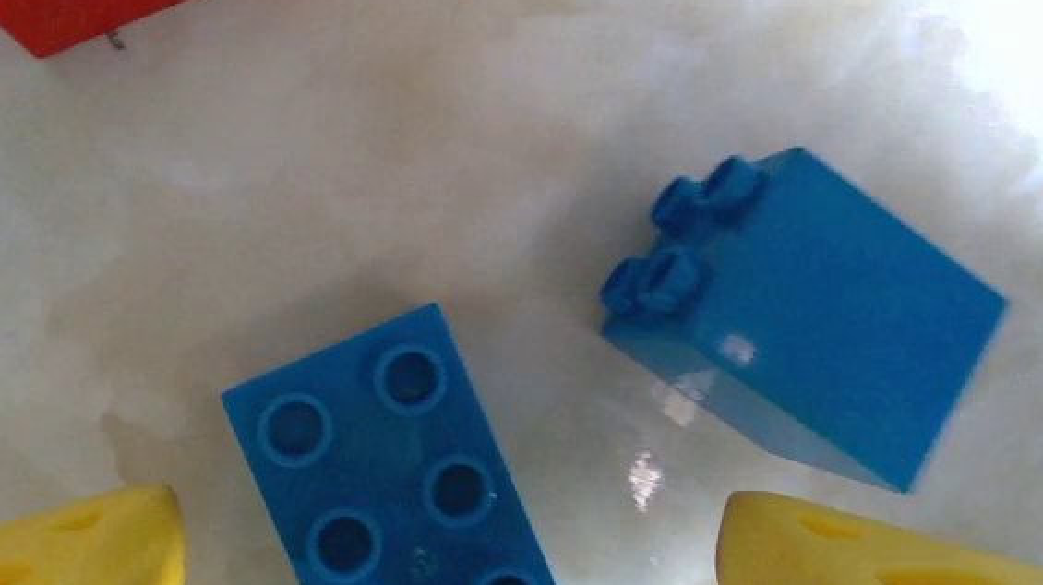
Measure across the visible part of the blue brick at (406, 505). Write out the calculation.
Real size ≈ 3.1 cm
Opposite edges: (289, 556), (504, 464)
Size in pixels = √((504 − 289)² + (556 − 464)²) = 234 px
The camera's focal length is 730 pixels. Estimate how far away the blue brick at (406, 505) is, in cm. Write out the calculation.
Distance from the camera = focal length × real size ÷ size in pixels = 730 × 3.1 ÷ 234 = 9.7 cm
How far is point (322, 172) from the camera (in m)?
0.119
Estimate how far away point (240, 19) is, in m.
0.118
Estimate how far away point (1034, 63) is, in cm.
14.1
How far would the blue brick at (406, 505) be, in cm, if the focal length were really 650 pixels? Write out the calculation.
Distance from the camera = focal length × real size ÷ size in pixels = 650 × 3.1 ÷ 234 = 8.6 cm
